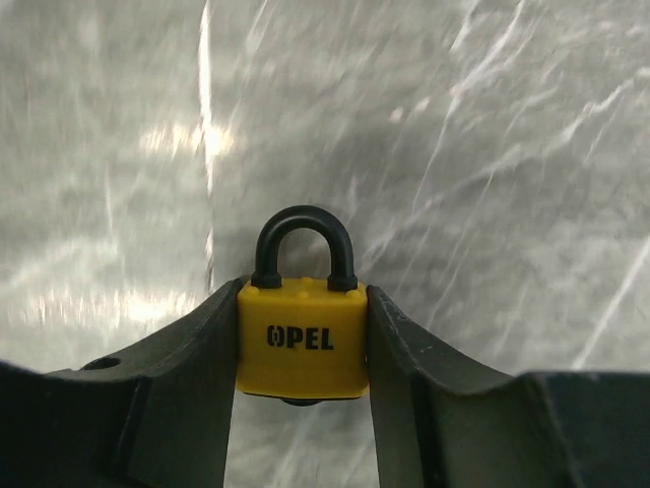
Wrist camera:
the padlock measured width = 41 mm
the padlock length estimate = 66 mm
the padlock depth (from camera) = 127 mm
